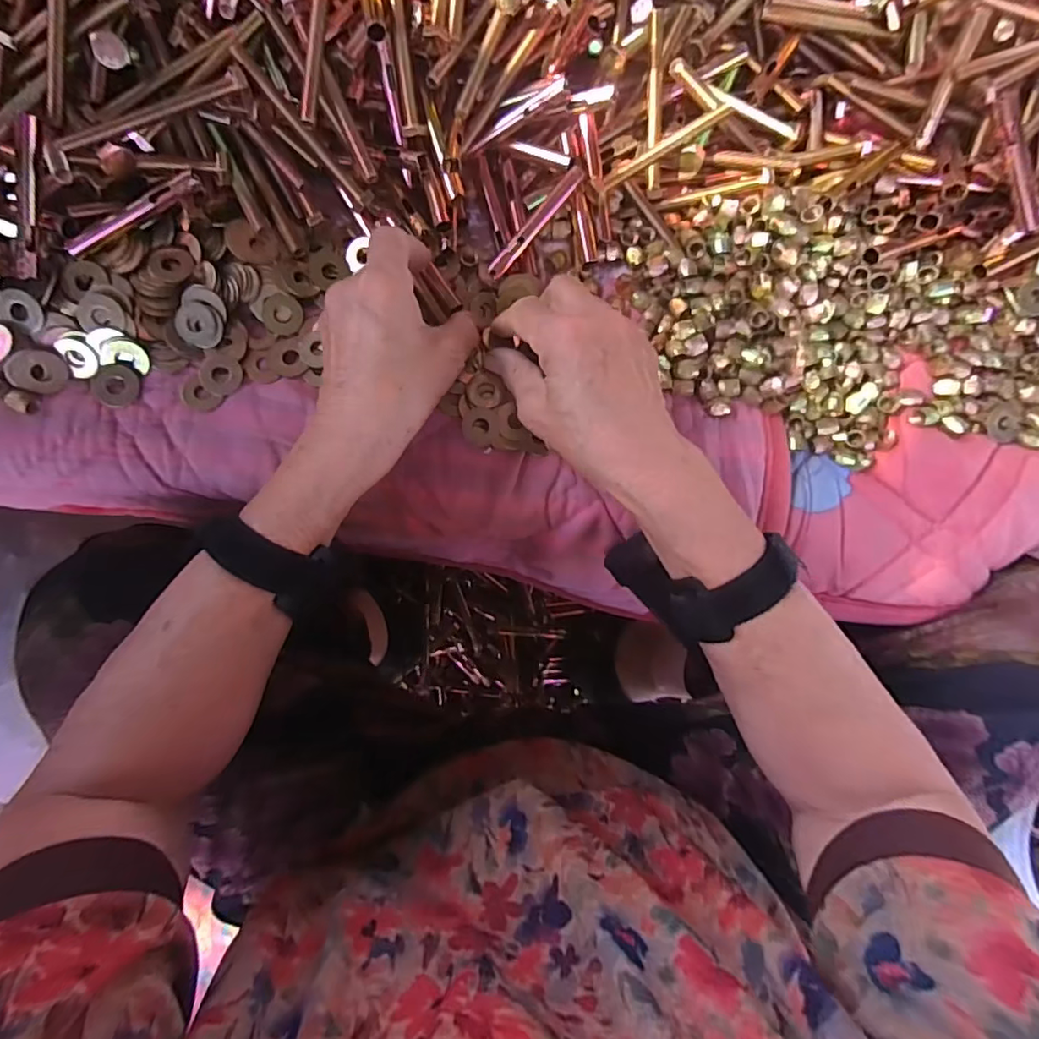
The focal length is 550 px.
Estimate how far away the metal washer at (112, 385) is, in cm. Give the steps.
Edge pixels: (88, 384), (143, 384)
Real size ~ 3.2 cm
Apparent size = 143 - 88 = 55 px
Distance = focal length * real size / apparent size = 550 * 3.2 / 55 = 32.0 cm
